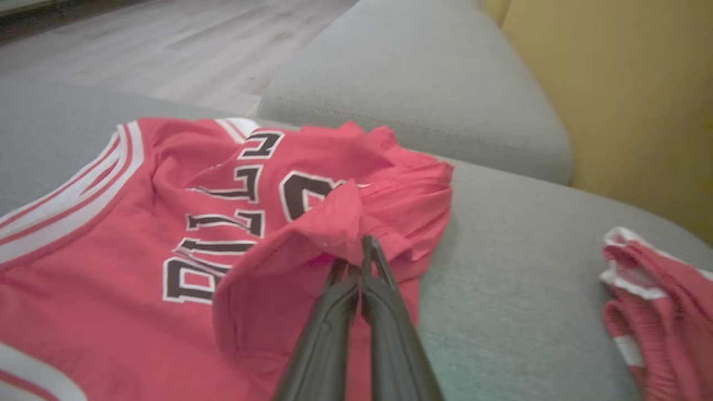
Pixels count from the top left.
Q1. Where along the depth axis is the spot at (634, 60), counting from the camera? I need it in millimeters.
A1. 394 mm

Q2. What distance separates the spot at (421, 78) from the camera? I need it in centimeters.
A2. 47.5 cm

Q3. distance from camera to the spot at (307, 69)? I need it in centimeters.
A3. 47.4 cm

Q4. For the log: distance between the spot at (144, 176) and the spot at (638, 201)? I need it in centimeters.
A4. 61.1 cm

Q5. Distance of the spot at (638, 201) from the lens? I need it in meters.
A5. 0.394 m

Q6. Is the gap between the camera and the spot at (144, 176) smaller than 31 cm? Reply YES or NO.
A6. YES

